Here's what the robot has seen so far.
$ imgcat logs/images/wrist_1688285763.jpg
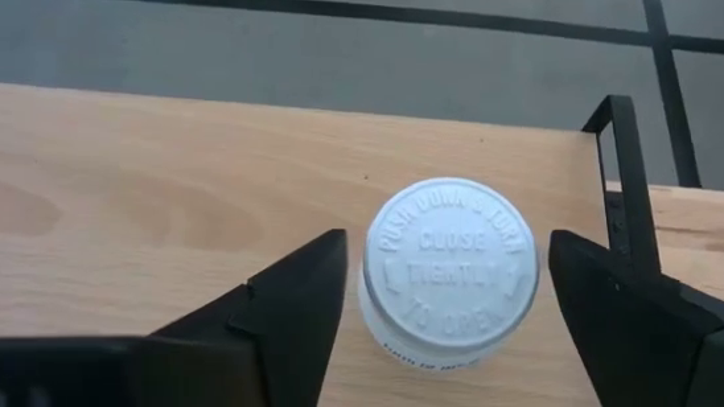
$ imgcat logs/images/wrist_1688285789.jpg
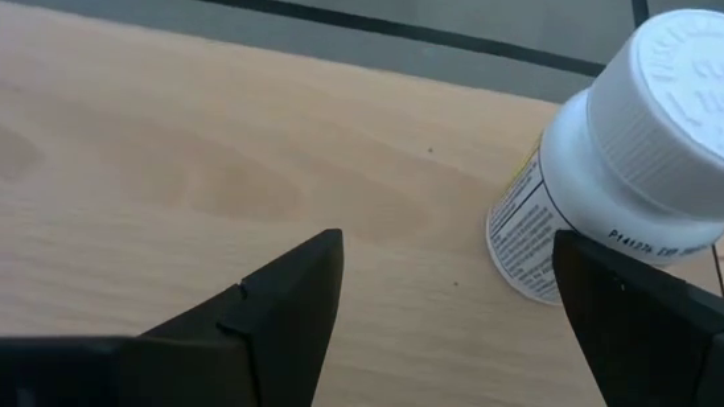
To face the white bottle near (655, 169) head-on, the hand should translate 1.5 inches right and 1.0 inches up.
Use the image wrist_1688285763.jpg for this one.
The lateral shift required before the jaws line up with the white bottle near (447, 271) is 0.1 inches left.
